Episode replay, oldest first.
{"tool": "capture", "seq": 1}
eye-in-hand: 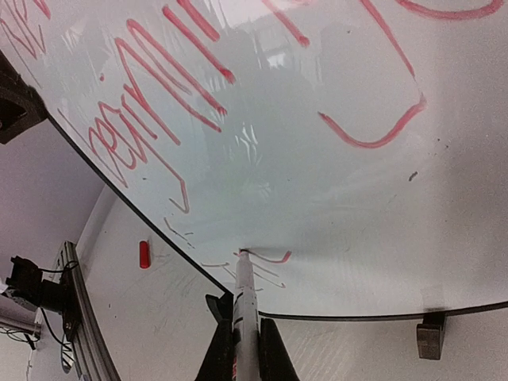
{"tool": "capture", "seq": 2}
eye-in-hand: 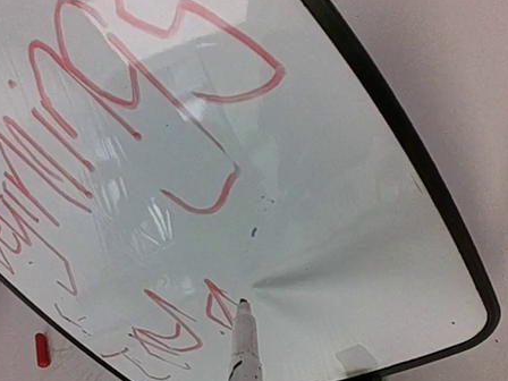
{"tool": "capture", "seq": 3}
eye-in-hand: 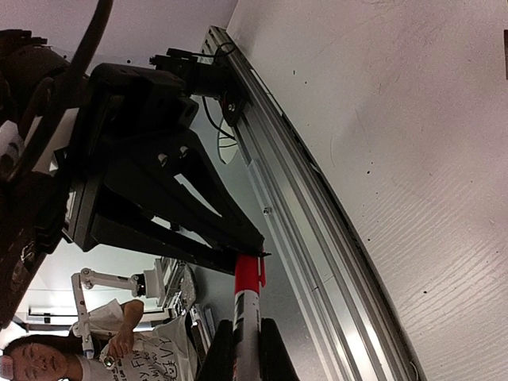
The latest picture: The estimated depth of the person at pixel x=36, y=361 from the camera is 53.9 centimeters.
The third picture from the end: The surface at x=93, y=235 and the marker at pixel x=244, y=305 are 56.6 centimeters apart.
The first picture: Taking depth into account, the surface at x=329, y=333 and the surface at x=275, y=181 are 13.0 centimeters apart.
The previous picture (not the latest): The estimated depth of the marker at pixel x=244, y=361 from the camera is 10.9 centimeters.
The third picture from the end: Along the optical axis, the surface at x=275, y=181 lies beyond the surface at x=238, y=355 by 2.6 centimeters.
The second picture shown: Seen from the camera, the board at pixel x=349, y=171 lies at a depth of 11.5 centimeters.
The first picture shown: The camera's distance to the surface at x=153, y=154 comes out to 11.9 centimeters.
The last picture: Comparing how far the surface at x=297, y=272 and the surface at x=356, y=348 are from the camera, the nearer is the surface at x=356, y=348.
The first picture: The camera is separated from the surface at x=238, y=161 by 10.1 centimeters.
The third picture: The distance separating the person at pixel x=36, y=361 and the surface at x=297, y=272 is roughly 84.7 centimeters.
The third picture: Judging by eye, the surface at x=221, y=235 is 12.5 centimeters from the camera.
